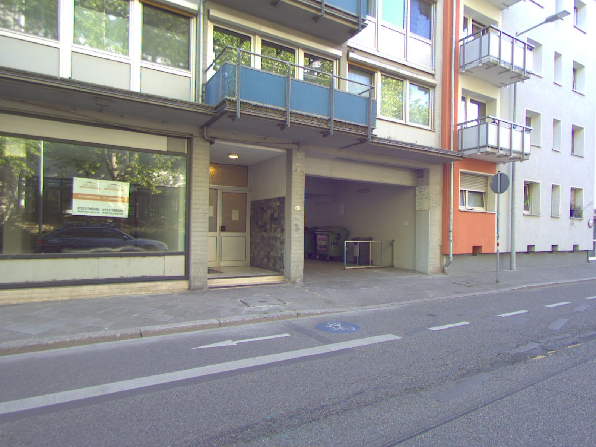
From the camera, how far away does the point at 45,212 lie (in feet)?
59.7

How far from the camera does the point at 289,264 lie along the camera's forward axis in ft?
31.1

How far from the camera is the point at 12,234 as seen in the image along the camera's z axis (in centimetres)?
1056

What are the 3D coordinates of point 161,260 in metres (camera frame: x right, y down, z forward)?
(-2.95, 0.78, 7.89)

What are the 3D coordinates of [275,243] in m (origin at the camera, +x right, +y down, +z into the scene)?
(-0.60, 0.53, 9.90)

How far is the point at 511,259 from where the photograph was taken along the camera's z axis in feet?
47.5

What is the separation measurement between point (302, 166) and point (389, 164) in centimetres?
343

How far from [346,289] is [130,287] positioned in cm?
484

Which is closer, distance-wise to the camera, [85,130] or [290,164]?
[85,130]

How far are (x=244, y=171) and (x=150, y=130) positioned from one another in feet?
13.3

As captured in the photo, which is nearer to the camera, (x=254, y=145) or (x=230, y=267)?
(x=254, y=145)

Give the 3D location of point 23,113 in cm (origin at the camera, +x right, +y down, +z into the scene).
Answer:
(-500, -192, 659)

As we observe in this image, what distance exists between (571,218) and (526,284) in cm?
877

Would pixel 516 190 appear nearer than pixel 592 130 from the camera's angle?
Yes

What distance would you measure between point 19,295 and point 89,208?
1906 mm

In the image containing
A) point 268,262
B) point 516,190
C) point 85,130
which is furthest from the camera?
point 516,190

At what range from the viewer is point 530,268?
45.7 ft

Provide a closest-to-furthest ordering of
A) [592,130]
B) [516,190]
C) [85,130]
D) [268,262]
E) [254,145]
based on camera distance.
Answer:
[85,130] → [254,145] → [268,262] → [516,190] → [592,130]

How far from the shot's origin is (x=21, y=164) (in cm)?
1067

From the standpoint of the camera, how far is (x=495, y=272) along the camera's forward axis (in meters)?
12.4

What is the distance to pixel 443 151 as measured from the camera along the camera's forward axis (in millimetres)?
11100

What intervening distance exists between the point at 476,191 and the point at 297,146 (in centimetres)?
842

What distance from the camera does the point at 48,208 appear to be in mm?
18284
